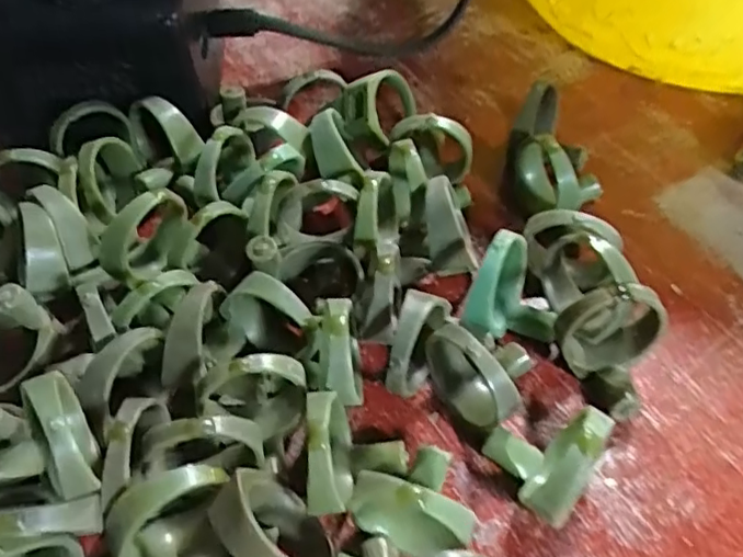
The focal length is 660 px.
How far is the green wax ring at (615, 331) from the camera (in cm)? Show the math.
Edge pixels: (559, 347), (664, 307)
Physical size: about 2.8 cm
Size in pixels = sqrt((664 - 559)^2 + (347 - 307)^2) = 112 px
Distance from the camera = focal length * physical size / size in pixels = 660 * 2.8 / 112 = 16.5 cm
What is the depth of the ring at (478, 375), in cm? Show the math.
Edge pixels: (428, 337), (507, 417)
Physical size: about 2.7 cm
Size in pixels = sqrt((507 - 428)^2 + (417 - 337)^2) = 112 px
Distance from the camera = focal length * physical size / size in pixels = 660 * 2.7 / 112 = 15.9 cm
